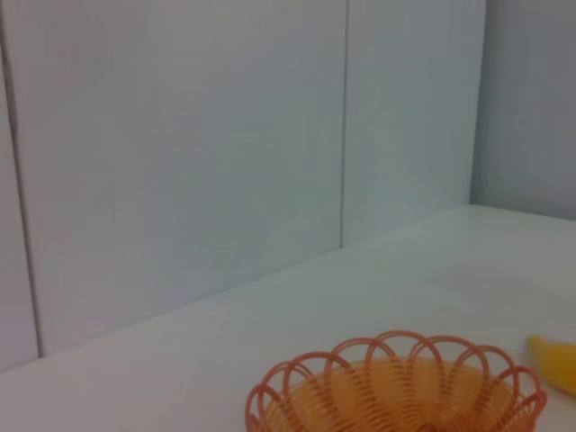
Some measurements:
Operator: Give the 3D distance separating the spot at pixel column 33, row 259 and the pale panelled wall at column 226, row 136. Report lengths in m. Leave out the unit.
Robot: 0.204
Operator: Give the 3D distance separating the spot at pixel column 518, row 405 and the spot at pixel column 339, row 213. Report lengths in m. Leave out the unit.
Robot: 0.387
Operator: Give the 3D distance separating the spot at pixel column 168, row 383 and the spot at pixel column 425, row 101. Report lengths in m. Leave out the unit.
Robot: 0.564
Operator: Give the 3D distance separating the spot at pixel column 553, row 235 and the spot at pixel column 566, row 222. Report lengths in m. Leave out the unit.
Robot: 0.085
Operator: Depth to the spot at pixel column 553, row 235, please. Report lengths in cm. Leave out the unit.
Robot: 77.2
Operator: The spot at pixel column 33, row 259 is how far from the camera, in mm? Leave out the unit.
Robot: 412
